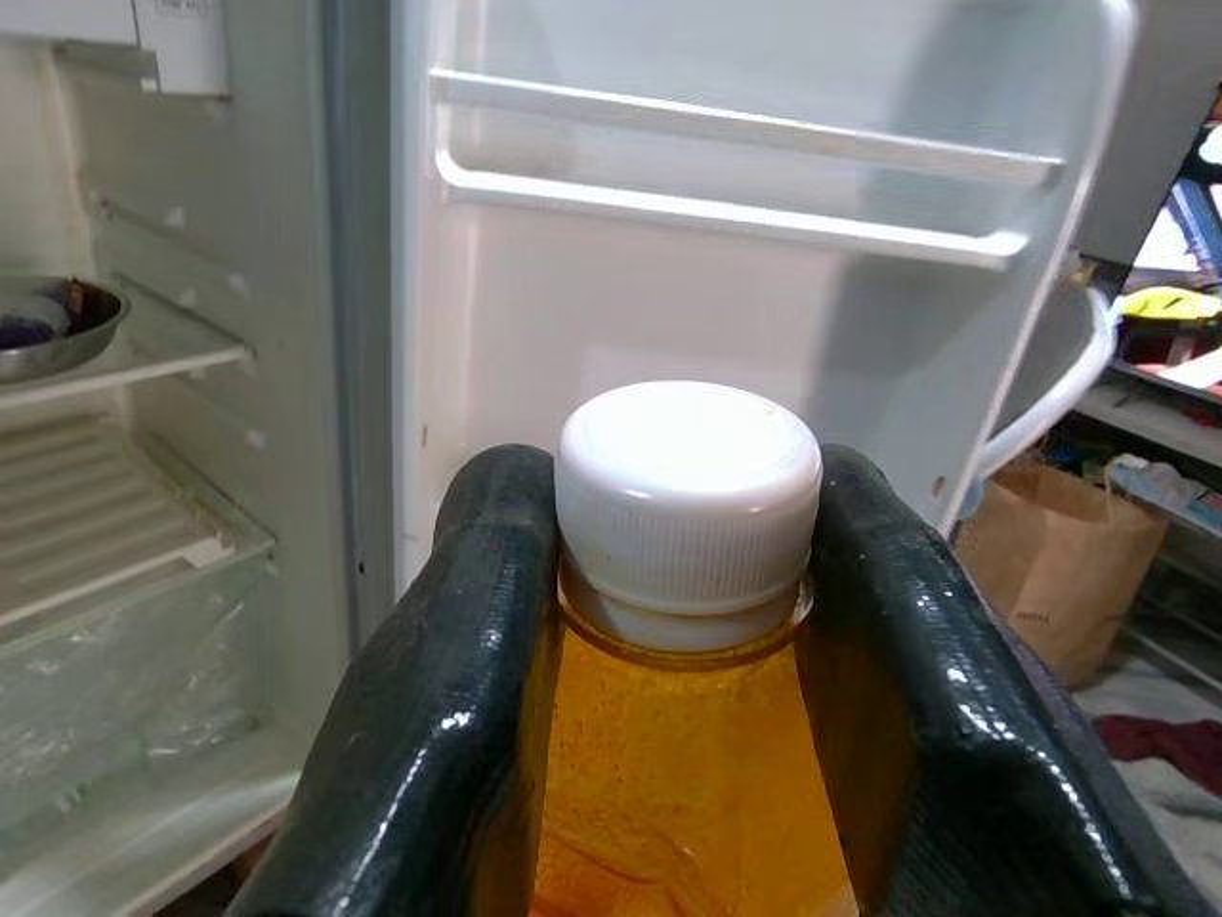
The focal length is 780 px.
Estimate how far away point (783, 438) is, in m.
0.083
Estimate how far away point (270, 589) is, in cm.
69.3
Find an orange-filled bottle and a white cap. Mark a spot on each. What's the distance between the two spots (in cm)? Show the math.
Orange-filled bottle: at (684, 803), depth: about 9.0 cm
White cap: at (684, 478), depth: about 7.3 cm
Offset across the image: about 3.9 cm
Depth offset = 9.0 - 7.3 = 1.7 cm
Distance = sqrt(offset across the image^2 + depth offset^2) = sqrt(3.9^2 + 1.7^2) = 4.3 cm
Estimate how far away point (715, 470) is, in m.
0.075
